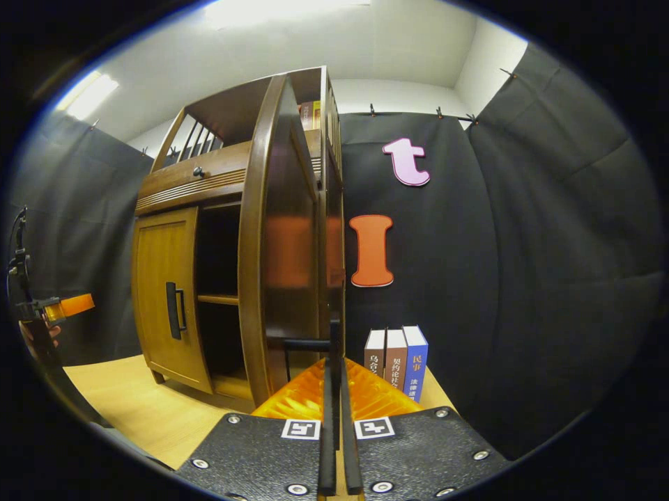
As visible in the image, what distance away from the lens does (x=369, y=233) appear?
92.3 cm

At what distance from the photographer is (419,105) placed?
41.43 inches

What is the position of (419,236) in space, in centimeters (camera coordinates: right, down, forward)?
(36.1, -6.7, 90.3)

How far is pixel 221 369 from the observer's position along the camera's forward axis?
22.50 inches

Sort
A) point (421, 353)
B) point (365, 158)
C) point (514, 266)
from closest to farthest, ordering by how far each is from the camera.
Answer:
point (421, 353) → point (514, 266) → point (365, 158)

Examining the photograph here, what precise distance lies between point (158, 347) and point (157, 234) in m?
0.373

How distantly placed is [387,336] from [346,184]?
0.772 m

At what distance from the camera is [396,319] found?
86.0 centimetres

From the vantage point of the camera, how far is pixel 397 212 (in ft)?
3.067

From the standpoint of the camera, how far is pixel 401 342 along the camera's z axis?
0.420 meters

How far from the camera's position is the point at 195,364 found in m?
0.416

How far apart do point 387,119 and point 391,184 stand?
0.507 metres

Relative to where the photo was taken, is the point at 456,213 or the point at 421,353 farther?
the point at 456,213

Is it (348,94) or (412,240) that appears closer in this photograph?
(412,240)

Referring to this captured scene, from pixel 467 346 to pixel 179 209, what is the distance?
120.8 cm

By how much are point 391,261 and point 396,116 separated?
94.3 centimetres

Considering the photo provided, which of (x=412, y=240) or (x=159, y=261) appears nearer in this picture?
(x=159, y=261)

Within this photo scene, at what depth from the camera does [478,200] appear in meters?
0.875

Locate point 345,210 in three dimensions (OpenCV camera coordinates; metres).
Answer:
(0.051, -0.199, 0.963)

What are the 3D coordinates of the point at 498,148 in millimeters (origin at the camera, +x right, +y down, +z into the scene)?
(859, -606, 805)

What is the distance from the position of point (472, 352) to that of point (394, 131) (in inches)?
50.98

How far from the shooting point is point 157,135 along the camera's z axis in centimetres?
143.4

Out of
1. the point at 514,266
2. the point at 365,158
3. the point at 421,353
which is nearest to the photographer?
the point at 421,353
